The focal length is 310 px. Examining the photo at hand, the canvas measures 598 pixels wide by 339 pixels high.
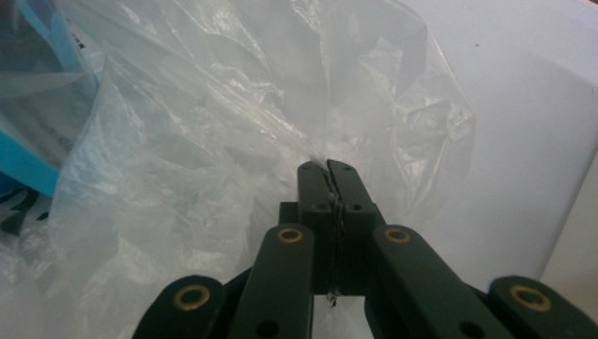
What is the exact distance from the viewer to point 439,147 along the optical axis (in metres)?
0.129

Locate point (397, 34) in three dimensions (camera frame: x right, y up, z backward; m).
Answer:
(0.059, 0.080, -0.182)

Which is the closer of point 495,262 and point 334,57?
point 495,262

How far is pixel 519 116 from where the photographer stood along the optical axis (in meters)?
0.160

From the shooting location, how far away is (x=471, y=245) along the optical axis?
0.116 metres

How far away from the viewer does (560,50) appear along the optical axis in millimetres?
200

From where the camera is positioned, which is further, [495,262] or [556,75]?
[556,75]

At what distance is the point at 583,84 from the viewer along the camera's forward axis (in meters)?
0.185

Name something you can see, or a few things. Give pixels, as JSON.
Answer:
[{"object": "blue pouch", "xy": [31, 165]}, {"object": "bag", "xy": [212, 141]}]

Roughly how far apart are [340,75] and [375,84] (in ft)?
0.063

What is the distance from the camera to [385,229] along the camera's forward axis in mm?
74

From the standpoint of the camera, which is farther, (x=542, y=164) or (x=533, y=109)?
(x=533, y=109)

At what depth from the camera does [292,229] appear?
75mm

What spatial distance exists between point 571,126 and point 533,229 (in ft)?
0.258

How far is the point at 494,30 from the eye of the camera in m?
0.200

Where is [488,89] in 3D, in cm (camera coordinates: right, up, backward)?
(10.4, 4.4, -16.7)

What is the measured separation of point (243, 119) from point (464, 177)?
0.324 feet

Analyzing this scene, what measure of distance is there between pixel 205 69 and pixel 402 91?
0.100 meters
